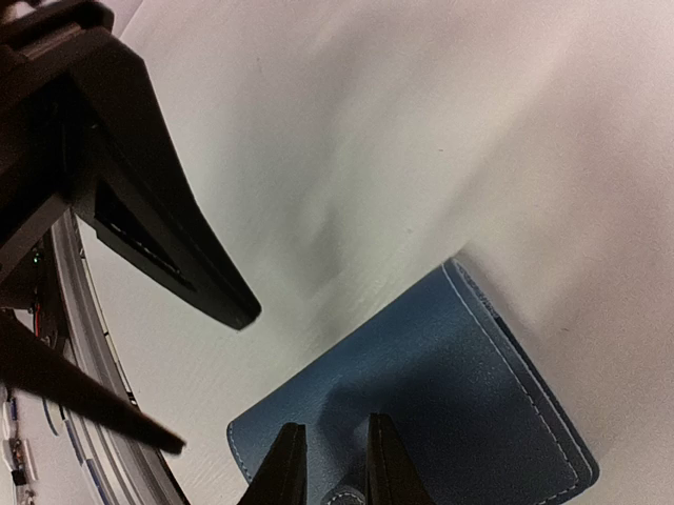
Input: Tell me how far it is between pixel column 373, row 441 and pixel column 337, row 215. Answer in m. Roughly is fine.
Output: I get 0.08 m.
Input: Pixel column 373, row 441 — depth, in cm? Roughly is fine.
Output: I'd say 8 cm.
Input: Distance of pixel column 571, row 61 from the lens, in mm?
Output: 89 mm from the camera.
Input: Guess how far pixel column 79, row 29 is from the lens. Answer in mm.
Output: It's 63 mm away.
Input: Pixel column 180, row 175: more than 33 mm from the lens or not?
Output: yes
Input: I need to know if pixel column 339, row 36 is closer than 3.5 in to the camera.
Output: no
